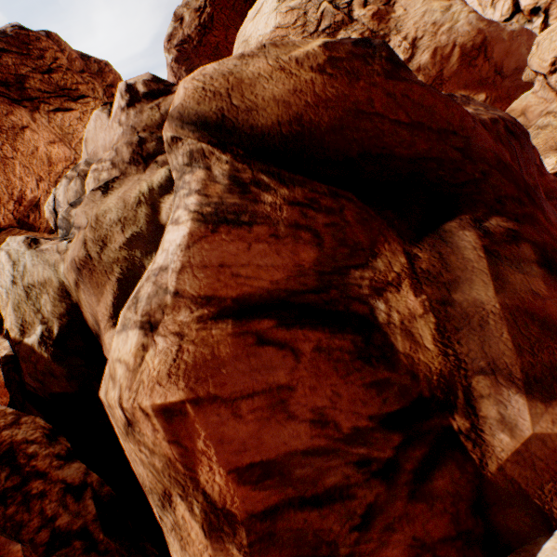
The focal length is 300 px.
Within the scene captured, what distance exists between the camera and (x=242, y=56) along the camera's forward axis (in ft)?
17.8

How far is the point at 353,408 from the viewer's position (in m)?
3.90

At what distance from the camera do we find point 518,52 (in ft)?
79.8

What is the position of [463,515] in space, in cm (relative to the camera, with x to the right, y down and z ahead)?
(237, 305, 388)

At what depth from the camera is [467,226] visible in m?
4.92

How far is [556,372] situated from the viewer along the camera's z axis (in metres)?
4.01

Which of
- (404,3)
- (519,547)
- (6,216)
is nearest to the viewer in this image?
(519,547)

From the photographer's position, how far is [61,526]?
16.9 feet

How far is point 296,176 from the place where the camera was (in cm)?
492

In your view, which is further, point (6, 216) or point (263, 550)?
point (6, 216)

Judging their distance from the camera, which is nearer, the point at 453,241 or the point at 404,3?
the point at 453,241

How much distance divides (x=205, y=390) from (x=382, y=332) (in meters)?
2.76

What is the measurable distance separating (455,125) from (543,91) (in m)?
20.6

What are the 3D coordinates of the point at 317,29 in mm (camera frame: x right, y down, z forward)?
(3437, -22186, 26580)

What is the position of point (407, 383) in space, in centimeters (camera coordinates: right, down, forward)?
(188, 153, 438)

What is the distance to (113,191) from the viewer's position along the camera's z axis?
6.94 metres

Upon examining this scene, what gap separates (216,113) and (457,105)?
4378mm

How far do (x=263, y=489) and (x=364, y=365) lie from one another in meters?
2.08

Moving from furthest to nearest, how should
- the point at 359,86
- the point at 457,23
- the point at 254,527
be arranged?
the point at 457,23, the point at 359,86, the point at 254,527

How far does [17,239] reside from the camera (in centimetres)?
801

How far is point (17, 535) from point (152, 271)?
194 inches

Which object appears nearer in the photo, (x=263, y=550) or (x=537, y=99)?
(x=263, y=550)

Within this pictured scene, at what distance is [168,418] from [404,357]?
330 cm
